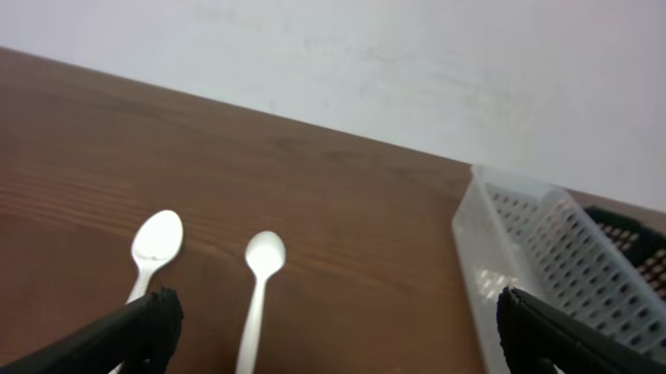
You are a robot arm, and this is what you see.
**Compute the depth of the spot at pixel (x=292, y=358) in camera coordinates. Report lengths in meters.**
0.250

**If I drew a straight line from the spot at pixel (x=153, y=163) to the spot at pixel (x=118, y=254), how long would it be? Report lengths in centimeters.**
14.4

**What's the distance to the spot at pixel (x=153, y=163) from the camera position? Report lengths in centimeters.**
39.5

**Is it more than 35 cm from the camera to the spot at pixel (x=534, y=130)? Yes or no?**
Yes

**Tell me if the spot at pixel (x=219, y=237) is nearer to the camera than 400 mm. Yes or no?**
Yes

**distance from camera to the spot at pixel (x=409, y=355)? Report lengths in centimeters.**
27.8

